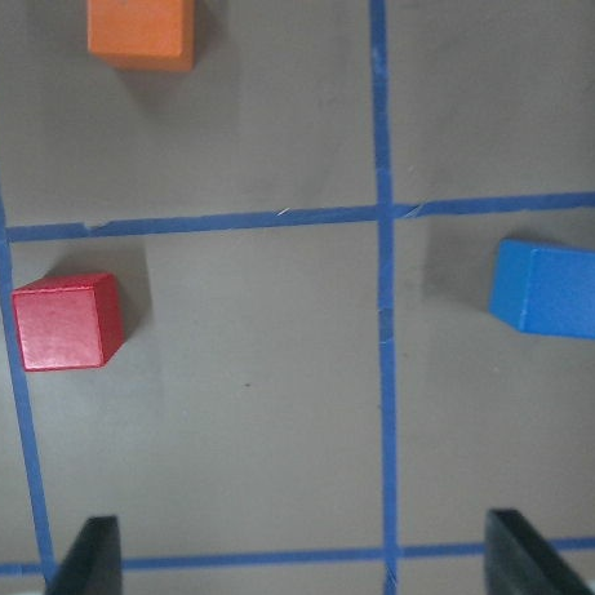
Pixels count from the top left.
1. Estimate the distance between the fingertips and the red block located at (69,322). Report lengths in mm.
I'd put it at 223 mm.
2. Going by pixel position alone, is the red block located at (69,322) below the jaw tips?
No.
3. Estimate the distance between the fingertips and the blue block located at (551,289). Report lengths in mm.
I'd put it at 241 mm.
